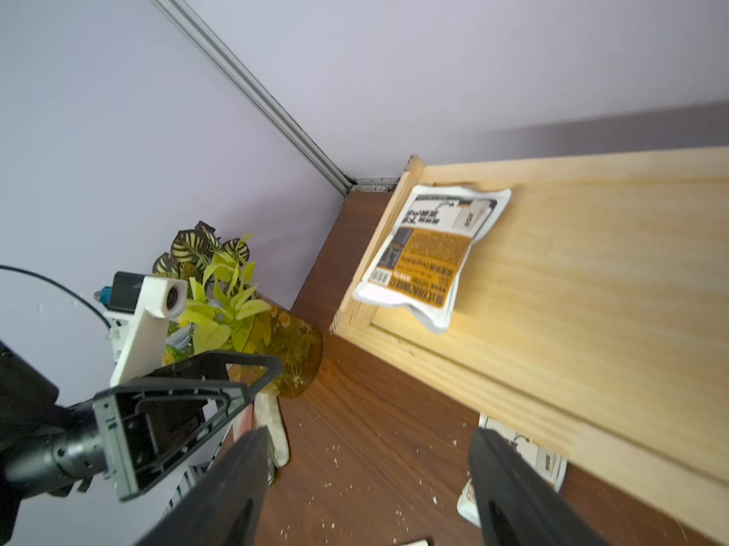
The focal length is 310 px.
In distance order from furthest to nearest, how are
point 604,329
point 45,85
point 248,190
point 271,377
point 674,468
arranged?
point 248,190, point 45,85, point 271,377, point 604,329, point 674,468

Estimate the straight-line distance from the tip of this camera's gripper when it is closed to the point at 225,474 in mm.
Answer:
38

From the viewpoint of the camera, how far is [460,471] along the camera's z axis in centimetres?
37.3

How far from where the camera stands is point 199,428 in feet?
0.688

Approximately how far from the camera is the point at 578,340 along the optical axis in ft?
0.594

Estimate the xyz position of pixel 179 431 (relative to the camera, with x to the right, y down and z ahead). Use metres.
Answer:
(-0.135, 0.107, 0.216)

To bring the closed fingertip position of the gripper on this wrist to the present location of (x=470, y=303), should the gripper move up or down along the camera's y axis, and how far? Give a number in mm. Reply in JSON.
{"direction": "up", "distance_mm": 30}

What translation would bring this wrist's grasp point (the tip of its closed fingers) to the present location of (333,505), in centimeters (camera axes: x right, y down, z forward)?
(-4.4, 26.7, 35.1)

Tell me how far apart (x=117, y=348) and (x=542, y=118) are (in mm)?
504

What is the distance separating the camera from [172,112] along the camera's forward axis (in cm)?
55.8

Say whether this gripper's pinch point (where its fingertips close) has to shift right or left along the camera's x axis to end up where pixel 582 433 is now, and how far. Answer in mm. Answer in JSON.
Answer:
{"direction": "right", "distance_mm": 114}

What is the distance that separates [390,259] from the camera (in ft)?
0.875

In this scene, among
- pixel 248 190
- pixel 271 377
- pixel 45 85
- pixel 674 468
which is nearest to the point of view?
pixel 674 468

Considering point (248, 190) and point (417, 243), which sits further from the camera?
point (248, 190)

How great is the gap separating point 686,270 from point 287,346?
507mm

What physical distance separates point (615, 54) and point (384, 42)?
0.251 metres

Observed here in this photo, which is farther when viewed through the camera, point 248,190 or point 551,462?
point 248,190

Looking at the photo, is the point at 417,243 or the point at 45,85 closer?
the point at 417,243

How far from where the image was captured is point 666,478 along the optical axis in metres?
0.138

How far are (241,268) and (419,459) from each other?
387 millimetres

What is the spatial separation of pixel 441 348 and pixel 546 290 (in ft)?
0.253

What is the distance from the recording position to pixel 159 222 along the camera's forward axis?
22.53 inches

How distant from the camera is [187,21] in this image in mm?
524

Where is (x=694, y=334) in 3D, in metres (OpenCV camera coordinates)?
(0.161, 0.028, 0.155)

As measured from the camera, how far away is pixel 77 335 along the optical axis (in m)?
0.517

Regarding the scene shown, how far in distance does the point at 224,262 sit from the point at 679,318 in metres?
0.543

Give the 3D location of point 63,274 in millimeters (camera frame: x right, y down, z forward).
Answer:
(-507, 2, 495)
